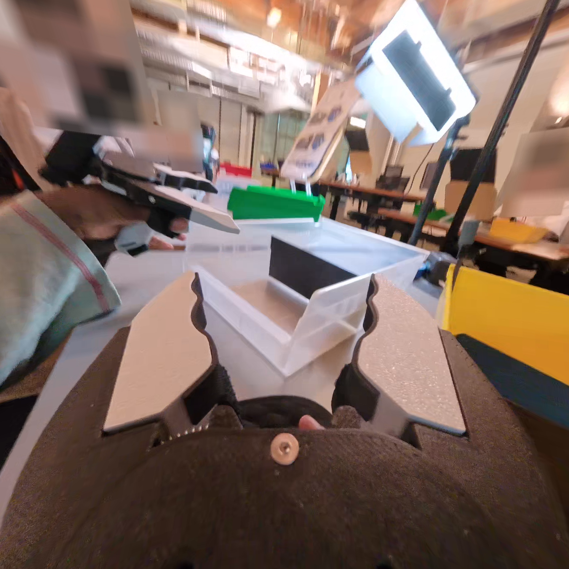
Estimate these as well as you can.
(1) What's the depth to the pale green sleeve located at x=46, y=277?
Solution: The pale green sleeve located at x=46, y=277 sits about 21.3 cm away.
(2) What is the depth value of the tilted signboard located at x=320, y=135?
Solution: About 98.9 cm.
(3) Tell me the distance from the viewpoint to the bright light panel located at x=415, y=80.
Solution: The bright light panel located at x=415, y=80 sits about 54.0 cm away.
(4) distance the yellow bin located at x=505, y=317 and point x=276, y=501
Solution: I get 37.1 cm.
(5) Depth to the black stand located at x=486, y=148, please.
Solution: About 119.0 cm.
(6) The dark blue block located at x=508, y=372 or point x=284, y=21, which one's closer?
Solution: the dark blue block located at x=508, y=372
